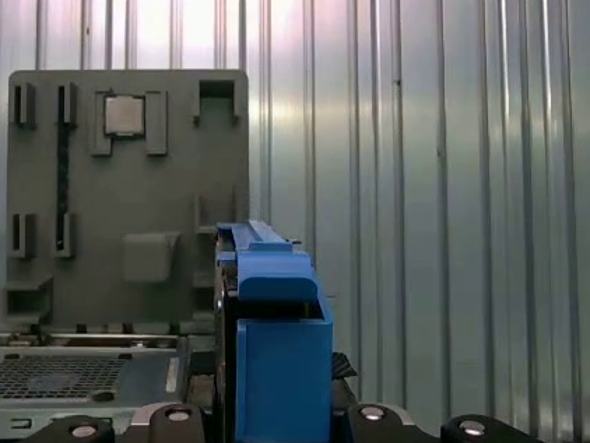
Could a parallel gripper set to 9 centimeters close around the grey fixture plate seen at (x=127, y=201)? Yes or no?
No

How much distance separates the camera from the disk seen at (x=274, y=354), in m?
Depth: 0.118 meters.

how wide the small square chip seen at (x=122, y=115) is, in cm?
Somewhere near 3.3 centimeters.

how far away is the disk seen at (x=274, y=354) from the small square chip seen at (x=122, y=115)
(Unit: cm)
~37.7 centimeters

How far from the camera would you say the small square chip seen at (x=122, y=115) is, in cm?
Estimated at 47.2 centimeters.

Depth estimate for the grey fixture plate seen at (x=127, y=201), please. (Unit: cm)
It's 47.7 centimeters away.

